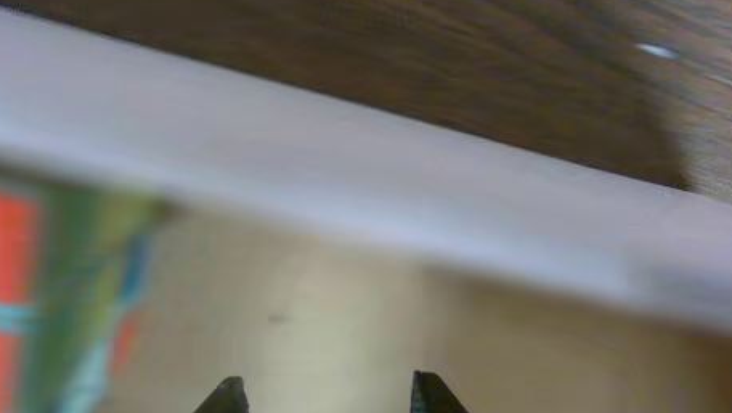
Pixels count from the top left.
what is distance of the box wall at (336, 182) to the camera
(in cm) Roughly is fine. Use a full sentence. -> From where the picture was taken, the box wall at (336, 182) is about 12 centimeters away.
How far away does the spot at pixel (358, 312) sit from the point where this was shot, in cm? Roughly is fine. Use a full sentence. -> From the viewpoint of this photo, the spot at pixel (358, 312) is 13 centimeters away.
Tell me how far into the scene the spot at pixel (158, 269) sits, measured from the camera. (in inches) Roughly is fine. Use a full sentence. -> From where the picture was taken, the spot at pixel (158, 269) is about 5 inches away.
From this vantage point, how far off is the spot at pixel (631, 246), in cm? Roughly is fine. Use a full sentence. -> The spot at pixel (631, 246) sits 14 centimeters from the camera.
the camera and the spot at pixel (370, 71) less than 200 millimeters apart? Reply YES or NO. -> YES
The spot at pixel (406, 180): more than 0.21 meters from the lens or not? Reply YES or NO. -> NO
